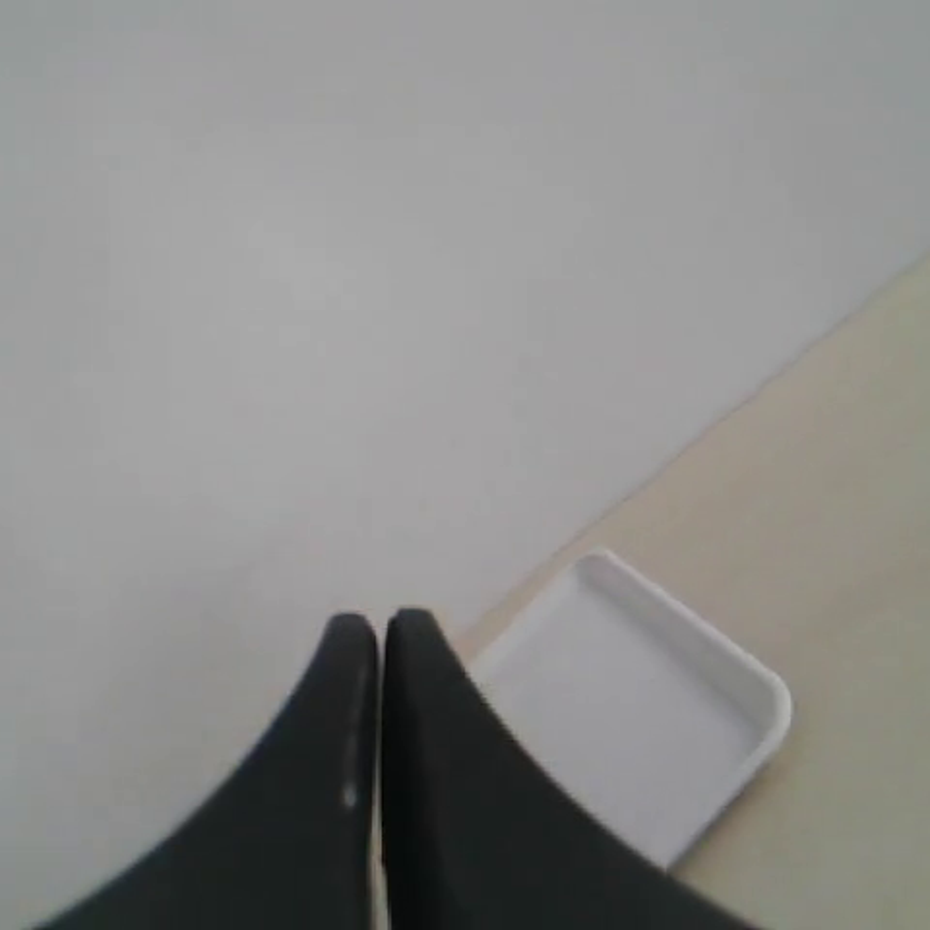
Query: Check: the white tray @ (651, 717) lies to the left of the end effector?
Result: Nope
Query: Wrist camera view: which way, up or down, to aim the gripper at the white tray? Tell me briefly.
Result: I'd say down.
Query: Would a 0.4 m advance of the TCP along its approach vector fall short of the white tray?
Result: Nope
